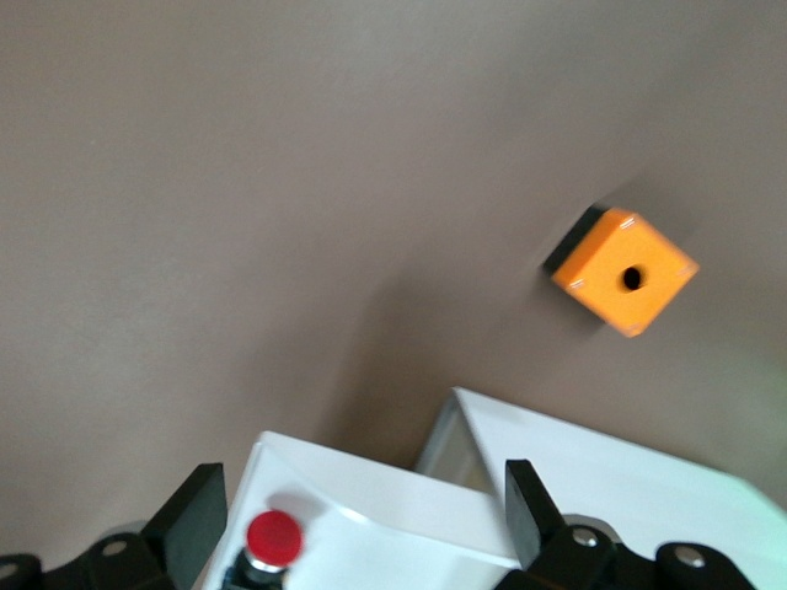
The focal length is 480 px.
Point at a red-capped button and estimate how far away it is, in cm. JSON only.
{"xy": [274, 537], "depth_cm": 28.9}
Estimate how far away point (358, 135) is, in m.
0.38
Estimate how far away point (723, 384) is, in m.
0.48
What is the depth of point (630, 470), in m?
0.42
